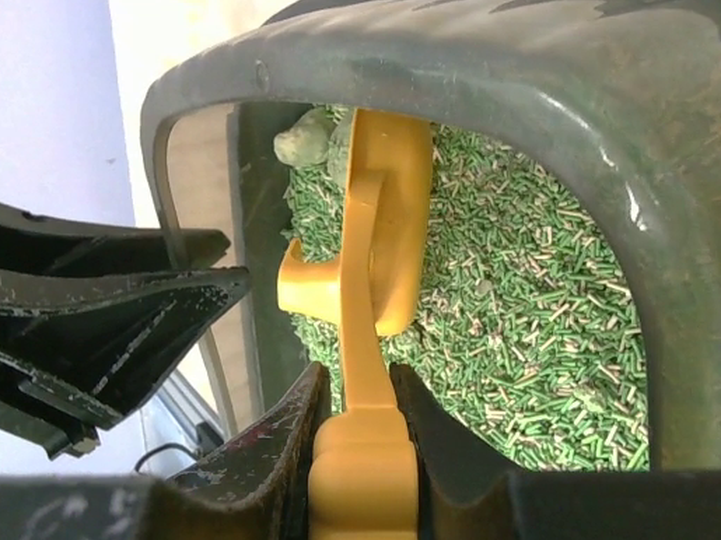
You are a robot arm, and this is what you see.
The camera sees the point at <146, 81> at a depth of 49.2 centimeters.
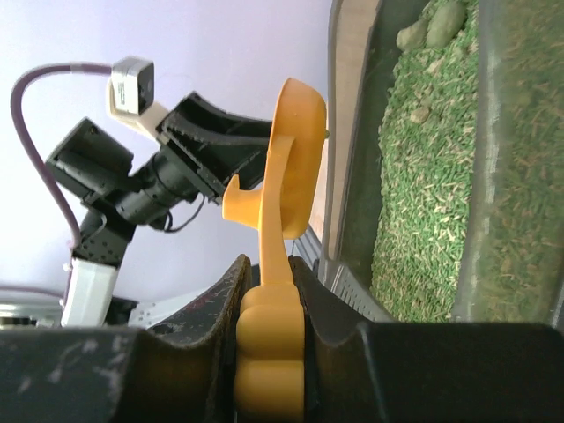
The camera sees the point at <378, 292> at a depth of 35.5 centimeters.
